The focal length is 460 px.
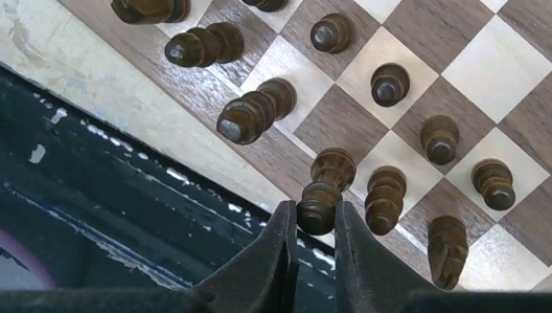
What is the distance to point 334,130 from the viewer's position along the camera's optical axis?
19.6 cm

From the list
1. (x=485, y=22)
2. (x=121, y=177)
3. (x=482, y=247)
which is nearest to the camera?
(x=485, y=22)

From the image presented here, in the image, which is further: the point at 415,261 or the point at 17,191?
the point at 17,191

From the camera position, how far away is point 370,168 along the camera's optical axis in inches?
7.71

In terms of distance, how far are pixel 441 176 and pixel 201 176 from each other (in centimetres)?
12.8

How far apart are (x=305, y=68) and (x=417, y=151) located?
59 millimetres

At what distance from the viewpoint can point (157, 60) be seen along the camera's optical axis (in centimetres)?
21.0

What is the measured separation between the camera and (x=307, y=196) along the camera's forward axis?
14.5 cm

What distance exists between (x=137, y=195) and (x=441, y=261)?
170 millimetres

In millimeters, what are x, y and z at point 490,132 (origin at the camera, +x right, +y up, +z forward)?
(87, 10, 176)

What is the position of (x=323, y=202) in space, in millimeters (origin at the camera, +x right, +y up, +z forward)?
(15, -14, 141)

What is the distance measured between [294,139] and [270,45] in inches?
1.64

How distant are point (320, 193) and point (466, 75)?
0.259 ft

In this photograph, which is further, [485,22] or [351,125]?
[351,125]

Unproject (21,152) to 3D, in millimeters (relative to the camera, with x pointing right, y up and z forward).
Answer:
(-145, 2, 276)

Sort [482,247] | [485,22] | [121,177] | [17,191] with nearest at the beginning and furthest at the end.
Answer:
[485,22] → [482,247] → [121,177] → [17,191]

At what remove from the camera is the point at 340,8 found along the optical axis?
0.591ft

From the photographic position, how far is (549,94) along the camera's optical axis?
0.165 m

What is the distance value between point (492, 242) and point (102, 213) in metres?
0.210

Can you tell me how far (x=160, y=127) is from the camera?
0.815ft

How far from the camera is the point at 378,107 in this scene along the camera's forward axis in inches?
7.36

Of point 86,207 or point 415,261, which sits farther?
point 86,207

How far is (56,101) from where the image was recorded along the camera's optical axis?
265mm
